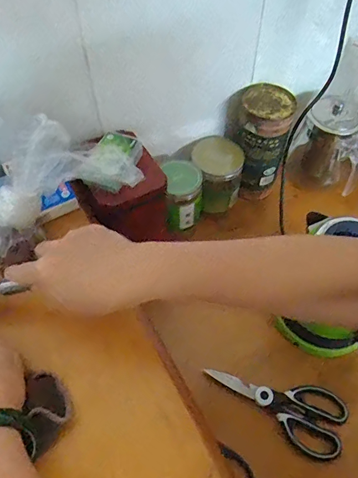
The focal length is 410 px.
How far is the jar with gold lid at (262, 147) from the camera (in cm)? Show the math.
Endpoints: (274, 84), (240, 197)
Actual size ≈ 20.2 cm
Size in the image = √((274 - 240)² + (197 - 84)²) = 118 px
Distance from the camera = focal length × actual size / size in the image = 410 × 20.2 / 118 = 70.2 cm
